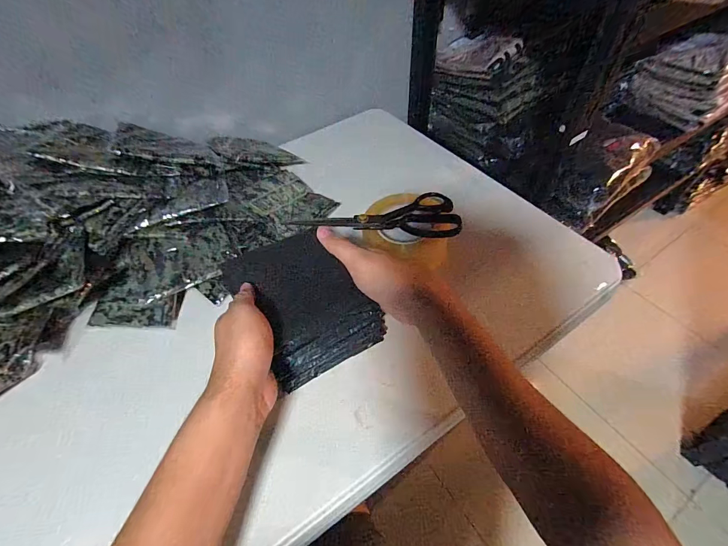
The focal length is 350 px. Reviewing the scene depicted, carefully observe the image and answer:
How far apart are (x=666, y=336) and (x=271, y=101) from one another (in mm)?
1339

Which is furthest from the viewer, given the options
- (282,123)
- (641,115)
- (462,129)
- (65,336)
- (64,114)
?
(641,115)

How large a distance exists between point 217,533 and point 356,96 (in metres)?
0.807

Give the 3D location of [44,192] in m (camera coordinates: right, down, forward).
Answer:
(-0.388, -0.098, 0.432)

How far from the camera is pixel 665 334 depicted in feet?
3.727

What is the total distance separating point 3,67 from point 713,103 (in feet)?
4.470

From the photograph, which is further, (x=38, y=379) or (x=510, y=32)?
(x=510, y=32)

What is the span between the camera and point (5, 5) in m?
0.422

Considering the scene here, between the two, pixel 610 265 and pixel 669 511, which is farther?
pixel 669 511

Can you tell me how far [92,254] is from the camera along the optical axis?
1.513 feet

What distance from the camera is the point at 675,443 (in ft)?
3.381

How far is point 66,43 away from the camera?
47.2 centimetres

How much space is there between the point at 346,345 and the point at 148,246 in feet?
0.989

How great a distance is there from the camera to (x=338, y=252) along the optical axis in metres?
0.348

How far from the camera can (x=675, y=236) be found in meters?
1.596

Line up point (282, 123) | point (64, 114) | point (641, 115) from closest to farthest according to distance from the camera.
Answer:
point (64, 114) < point (282, 123) < point (641, 115)

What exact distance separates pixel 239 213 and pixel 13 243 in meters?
0.258

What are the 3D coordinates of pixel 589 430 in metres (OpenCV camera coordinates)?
(0.688, 0.480, 1.084)

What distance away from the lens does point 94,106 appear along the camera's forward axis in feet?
1.753

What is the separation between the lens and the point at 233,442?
0.267 m

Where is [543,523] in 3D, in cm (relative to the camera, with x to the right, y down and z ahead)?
(15.0, 20.9, 29.6)

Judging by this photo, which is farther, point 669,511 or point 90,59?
point 669,511

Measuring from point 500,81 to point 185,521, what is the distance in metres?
0.833
